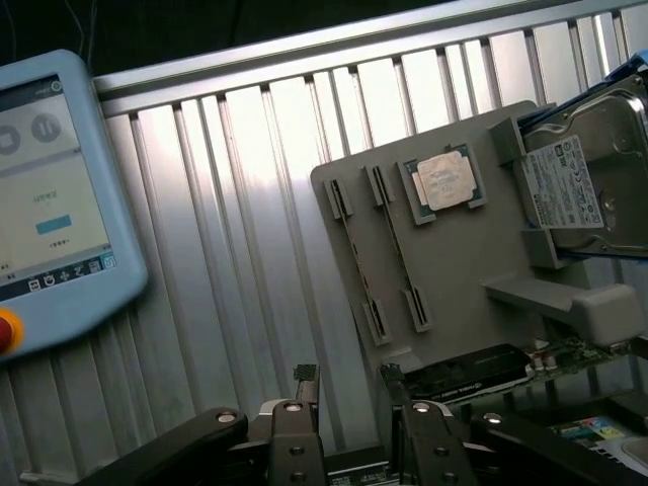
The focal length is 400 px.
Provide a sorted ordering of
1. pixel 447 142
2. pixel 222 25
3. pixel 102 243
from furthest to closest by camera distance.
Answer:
pixel 222 25 → pixel 447 142 → pixel 102 243

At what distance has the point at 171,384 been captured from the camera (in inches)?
14.01

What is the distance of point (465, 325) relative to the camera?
0.347 m

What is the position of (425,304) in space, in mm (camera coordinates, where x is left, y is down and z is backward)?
(-85, 46, -330)

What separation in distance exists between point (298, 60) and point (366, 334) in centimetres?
24.8

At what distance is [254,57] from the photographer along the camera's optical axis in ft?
1.139

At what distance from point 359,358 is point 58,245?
0.269m

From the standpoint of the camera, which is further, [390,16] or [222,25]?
[222,25]

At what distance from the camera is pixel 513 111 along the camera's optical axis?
1.127 ft

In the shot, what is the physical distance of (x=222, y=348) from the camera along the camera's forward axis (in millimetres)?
355

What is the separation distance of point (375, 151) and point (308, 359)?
0.630 feet

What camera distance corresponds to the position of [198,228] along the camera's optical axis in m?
0.352

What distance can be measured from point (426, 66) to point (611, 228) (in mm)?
201

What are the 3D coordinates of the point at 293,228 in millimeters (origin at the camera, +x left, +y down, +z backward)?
(26, -17, -352)

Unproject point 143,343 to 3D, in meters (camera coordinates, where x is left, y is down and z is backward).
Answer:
(0.161, 0.086, -0.355)

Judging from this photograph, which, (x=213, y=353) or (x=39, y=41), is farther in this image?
(x=39, y=41)

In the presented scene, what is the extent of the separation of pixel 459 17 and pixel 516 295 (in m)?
0.244

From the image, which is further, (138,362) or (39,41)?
(39,41)

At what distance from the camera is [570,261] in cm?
30.9

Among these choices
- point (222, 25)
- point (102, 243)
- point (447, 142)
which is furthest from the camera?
point (222, 25)

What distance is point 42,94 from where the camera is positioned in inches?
12.70

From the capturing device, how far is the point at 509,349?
0.305 m

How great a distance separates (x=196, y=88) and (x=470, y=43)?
244 mm
